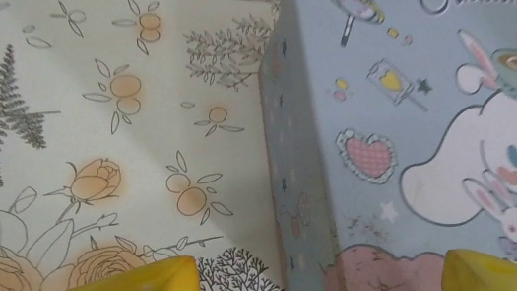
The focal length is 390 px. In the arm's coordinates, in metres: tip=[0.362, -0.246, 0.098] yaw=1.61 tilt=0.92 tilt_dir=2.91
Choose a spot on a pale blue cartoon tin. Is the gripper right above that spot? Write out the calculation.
Pale blue cartoon tin: pixel (442, 101)
Spot straight below the gripper: (260, 285)
Offset right in the picture: about 0.045 m
Offset up in the picture: about 0.056 m
Picture right, in the arm's axes = (cos(yaw), sin(yaw)) = (cos(1.61), sin(1.61)) = (-0.039, 0.999)
Picture up, in the arm's axes = (-sin(yaw), cos(yaw)) = (-0.999, -0.039)
Move = offset right * picture right + offset up * picture up = 0.045 * (-0.039, 0.999) + 0.056 * (-0.999, -0.039) = (-0.058, 0.043) m
Goal = tip + move = (0.362, -0.246) + (-0.058, 0.043) = (0.304, -0.203) m
Length of the move = sqrt((-0.058)^2 + 0.043^2) = 0.072 m
Lined up (within 0.02 m)? 0.072 >= 0.02, so no
